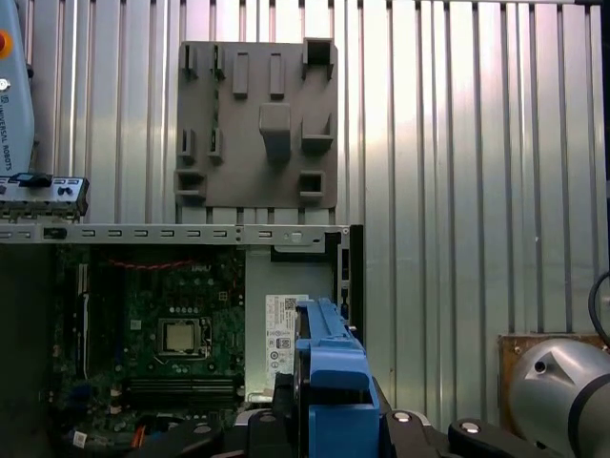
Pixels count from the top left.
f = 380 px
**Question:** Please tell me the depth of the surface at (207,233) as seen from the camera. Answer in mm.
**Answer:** 315mm

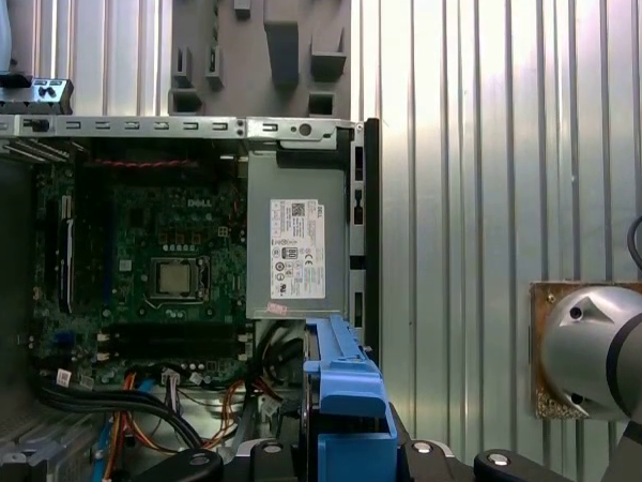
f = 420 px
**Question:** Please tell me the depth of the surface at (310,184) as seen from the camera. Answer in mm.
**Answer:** 335mm

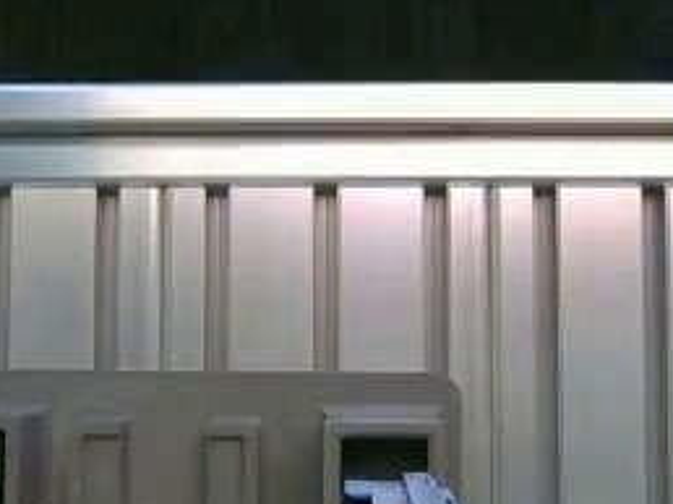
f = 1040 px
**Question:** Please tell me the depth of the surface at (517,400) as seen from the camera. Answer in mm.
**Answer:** 368mm

